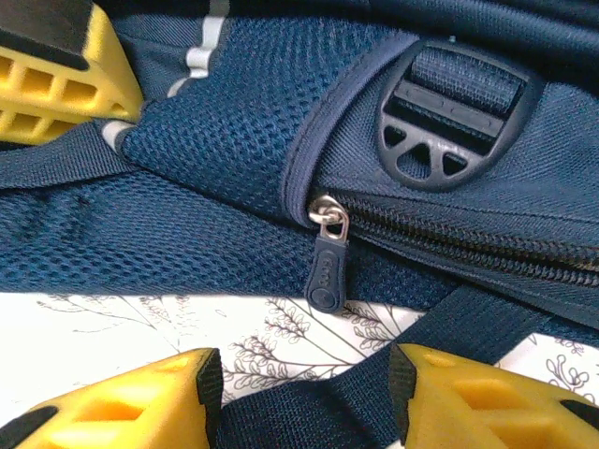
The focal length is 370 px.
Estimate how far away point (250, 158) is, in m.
0.106
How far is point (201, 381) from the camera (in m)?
0.077
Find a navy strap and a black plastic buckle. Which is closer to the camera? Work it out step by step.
Navy strap: at (80, 156), depth: about 13.0 cm
Black plastic buckle: at (445, 154), depth: about 9.3 cm
Comparison: 9.3 < 13.0
Answer: black plastic buckle
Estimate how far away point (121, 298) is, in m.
0.130
